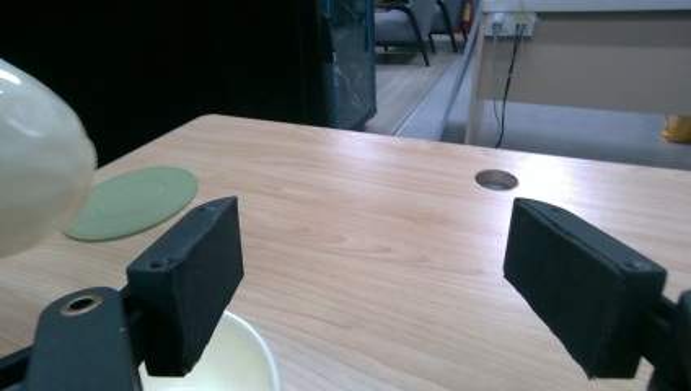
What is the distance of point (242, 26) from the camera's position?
1.375 metres

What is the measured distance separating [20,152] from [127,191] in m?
0.323

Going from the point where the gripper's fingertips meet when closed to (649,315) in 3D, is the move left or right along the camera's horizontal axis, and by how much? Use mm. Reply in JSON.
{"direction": "right", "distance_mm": 43}

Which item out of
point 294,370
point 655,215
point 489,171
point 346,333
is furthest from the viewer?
point 489,171

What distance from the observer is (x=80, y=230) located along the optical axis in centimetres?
40.0

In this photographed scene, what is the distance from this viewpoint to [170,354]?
0.065 m

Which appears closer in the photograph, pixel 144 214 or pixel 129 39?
pixel 144 214

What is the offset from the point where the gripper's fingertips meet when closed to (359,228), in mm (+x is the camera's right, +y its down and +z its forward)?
(7, 29, 262)

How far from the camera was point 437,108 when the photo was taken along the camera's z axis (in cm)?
232.9

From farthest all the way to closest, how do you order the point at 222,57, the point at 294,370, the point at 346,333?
the point at 222,57 > the point at 346,333 > the point at 294,370

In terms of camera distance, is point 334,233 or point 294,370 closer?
point 294,370

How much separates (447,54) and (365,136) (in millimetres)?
3298

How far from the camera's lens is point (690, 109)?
1265mm

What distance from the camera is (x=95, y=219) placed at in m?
0.415

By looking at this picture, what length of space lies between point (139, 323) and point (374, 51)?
2093 millimetres

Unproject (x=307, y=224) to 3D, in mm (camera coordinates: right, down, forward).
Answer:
(-41, 32, 388)

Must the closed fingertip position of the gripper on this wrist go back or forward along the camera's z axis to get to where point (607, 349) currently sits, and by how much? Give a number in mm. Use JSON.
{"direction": "back", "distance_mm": 50}

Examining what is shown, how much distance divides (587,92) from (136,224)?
5.174 ft

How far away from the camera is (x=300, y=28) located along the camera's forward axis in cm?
137.5

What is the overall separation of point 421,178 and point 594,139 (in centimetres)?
188.5

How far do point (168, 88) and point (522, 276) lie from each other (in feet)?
4.790

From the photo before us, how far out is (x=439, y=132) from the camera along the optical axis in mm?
1819

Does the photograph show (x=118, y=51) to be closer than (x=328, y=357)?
No

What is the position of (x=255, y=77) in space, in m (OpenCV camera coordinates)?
(-0.375, -0.493, 1.481)

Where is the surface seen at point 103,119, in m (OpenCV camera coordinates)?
(-0.747, -0.234, 1.089)

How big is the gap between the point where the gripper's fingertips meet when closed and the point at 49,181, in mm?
176

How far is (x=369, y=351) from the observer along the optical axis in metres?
0.259
